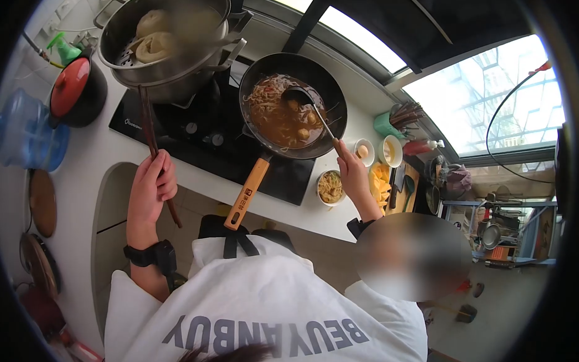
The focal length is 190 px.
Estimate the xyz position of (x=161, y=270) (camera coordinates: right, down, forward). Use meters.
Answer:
(-0.224, 0.165, 0.256)

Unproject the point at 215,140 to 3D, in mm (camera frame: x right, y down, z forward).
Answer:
(-216, -119, 524)

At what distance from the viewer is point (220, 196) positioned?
1.854 feet

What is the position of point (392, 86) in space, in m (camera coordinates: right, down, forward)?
(0.397, -0.349, 0.585)

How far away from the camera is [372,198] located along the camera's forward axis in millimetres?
421

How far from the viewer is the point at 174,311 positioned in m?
0.177

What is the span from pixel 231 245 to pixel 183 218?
92.0 centimetres

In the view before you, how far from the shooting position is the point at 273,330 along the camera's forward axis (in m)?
0.189

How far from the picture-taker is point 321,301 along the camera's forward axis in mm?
273

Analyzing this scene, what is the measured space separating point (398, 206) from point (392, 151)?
27.7cm

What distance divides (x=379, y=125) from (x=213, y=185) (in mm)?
714

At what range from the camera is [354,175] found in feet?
1.383

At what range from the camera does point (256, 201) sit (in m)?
0.600

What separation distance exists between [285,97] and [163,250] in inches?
19.53

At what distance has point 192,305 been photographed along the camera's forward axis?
0.194 meters

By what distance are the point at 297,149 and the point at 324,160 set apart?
19.2cm

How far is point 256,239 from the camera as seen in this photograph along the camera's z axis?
0.488 meters
